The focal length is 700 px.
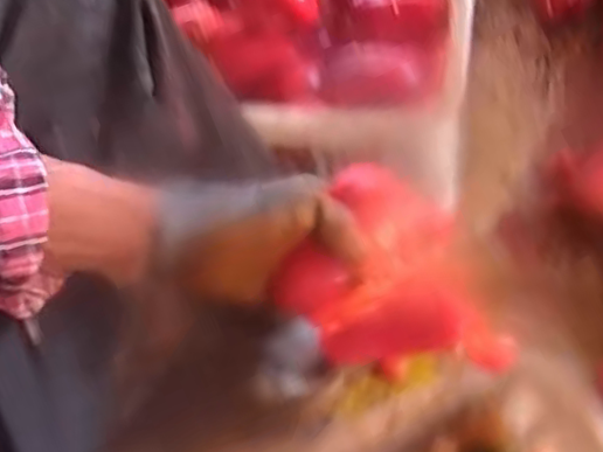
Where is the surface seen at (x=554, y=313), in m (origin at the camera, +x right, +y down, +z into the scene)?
(0.292, 0.101, 0.779)

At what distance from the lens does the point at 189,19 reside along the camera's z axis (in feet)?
1.994

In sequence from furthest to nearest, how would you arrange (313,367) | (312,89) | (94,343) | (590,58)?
(590,58) → (313,367) → (312,89) → (94,343)

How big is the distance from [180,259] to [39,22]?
0.142 metres

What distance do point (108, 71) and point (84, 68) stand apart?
1.2cm

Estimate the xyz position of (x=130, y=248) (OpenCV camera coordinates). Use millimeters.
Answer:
(-87, 12, 371)

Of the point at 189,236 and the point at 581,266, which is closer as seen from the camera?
the point at 189,236

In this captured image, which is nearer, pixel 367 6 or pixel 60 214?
pixel 60 214

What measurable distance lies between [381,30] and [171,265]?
35.0 cm

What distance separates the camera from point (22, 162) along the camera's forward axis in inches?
13.20

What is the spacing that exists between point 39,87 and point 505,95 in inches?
24.79

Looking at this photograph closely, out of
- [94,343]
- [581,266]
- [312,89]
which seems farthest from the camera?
[581,266]

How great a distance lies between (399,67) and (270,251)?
0.290 metres

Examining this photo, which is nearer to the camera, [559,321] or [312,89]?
[312,89]

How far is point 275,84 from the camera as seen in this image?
0.629 m

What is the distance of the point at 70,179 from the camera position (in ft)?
1.169

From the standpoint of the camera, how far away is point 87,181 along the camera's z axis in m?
0.361

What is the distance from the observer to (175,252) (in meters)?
0.374

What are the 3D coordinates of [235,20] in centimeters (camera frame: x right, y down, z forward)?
(-5.5, -17.7, 62.2)

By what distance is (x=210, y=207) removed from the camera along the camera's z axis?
369mm

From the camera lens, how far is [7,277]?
329 mm

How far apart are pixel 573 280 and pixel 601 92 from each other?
0.240 metres

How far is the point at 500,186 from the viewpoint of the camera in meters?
0.782
